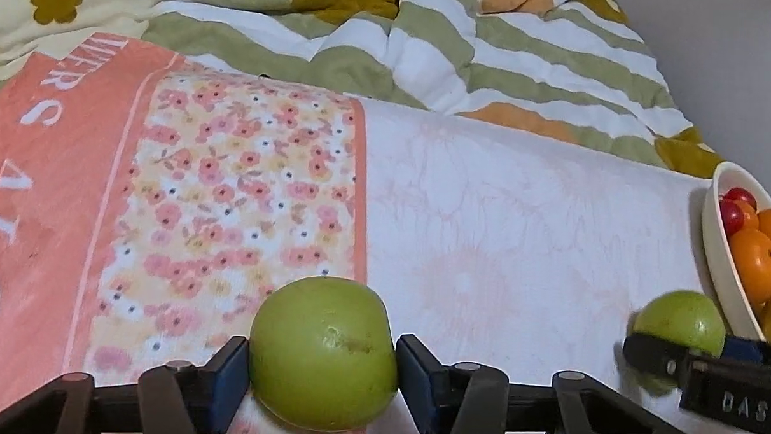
**what depth is the white bowl at**
about 298 millimeters

**How wide is the green apple @ column 320, row 346 where the fingers would close on it?**
about 44 millimeters

**Estimate depth: the green apple @ column 320, row 346.**
about 134 millimeters

